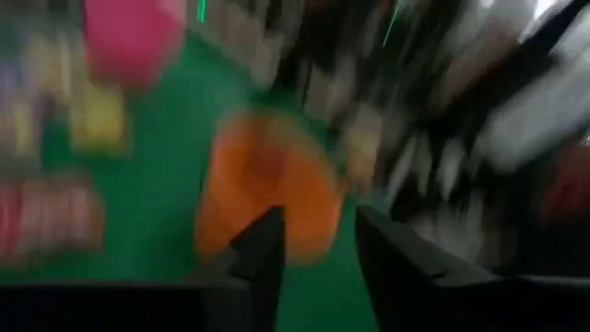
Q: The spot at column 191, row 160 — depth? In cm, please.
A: 42.4 cm
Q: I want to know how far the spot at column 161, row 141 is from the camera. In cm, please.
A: 41.3 cm
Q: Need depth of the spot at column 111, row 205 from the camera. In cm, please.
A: 32.8 cm
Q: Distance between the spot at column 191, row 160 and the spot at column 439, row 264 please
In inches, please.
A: 15.9 in
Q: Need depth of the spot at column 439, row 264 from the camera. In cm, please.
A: 6.4 cm
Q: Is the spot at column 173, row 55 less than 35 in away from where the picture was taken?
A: yes
